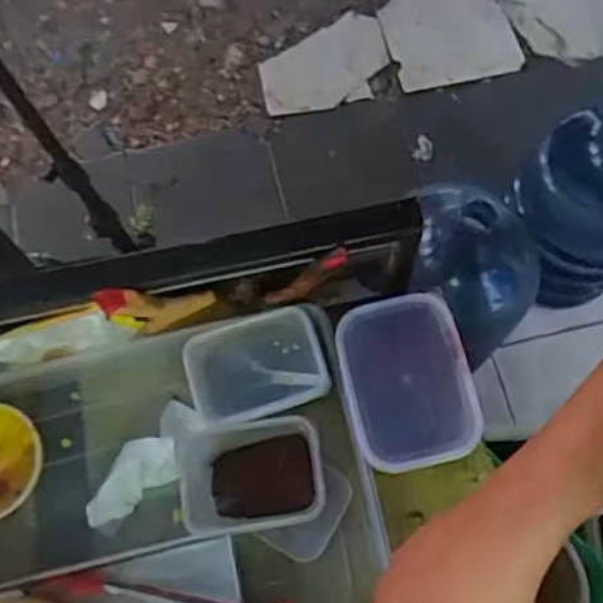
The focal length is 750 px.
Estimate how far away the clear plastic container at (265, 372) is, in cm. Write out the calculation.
Endpoints: (188, 386), (323, 350)
True size ≈ 11.5 cm
Size in pixels = sqrt((323 - 188)^2 + (386 - 350)^2) = 140 px
Depth = focal length * true size / size in pixels = 750 * 11.5 / 140 = 61.6 cm
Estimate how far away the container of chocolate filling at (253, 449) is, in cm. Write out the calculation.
Endpoints: (179, 476), (324, 476)
True size ≈ 11.6 cm
Size in pixels = 324 - 179 = 145 px
Depth = focal length * true size / size in pixels = 750 * 11.6 / 145 = 60.0 cm
